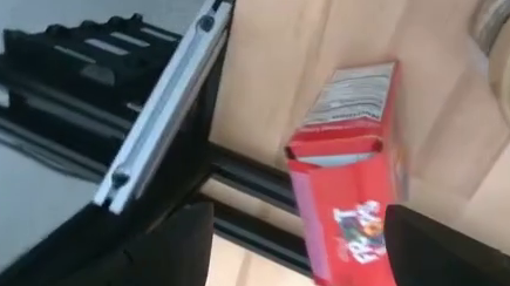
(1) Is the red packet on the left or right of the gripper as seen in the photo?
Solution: right
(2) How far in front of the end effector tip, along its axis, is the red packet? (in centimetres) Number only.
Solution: 3.0
